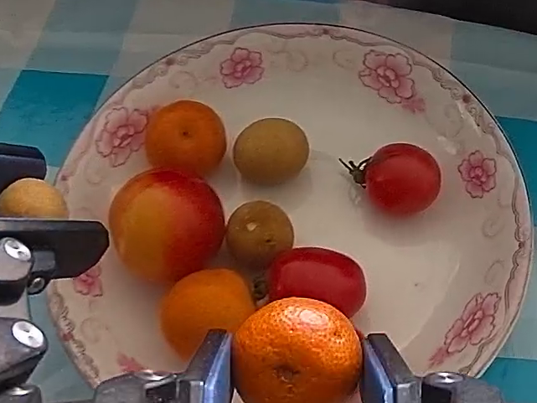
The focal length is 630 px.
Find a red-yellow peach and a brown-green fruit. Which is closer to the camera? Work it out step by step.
Red-yellow peach: at (167, 222), depth ~ 20.3 cm
Brown-green fruit: at (28, 199), depth ~ 15.8 cm
Comparison: 15.8 < 20.3
Closer: brown-green fruit
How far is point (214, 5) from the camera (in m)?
0.30
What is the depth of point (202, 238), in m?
0.21
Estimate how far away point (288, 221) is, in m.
0.22
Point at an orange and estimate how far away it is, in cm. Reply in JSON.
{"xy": [298, 361], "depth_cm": 12.4}
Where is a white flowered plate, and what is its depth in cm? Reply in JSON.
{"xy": [462, 123], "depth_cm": 23.2}
